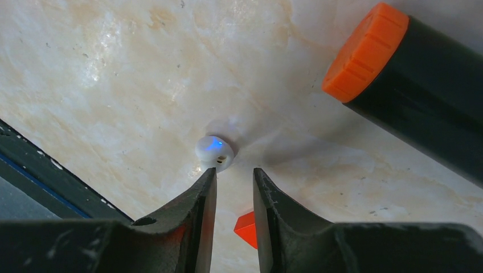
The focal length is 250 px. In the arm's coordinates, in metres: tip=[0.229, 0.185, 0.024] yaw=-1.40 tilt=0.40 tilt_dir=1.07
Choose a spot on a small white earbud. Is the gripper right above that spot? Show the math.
Small white earbud: pixel (213, 151)
Where the gripper would land: (240, 160)
Error right in the image ≈ -0.013 m
Error up in the image ≈ 0.012 m
Image right, in the arm's axes = (cos(yaw), sin(yaw)) = (cos(-1.40), sin(-1.40)) = (0.170, -0.985)
Image up, in the arm's axes = (-sin(yaw), cos(yaw)) = (0.985, 0.170)
Move = error right · image right + error up · image up = -0.013 · (0.170, -0.985) + 0.012 · (0.985, 0.170) = (0.010, 0.015) m
New position = tip + move = (0.229, 0.185) + (0.010, 0.015) = (0.239, 0.200) m
Length of the move = √(0.010² + 0.015²) = 0.018 m
Lined up (within 0.02 m)? 0.018 < 0.02, so yes
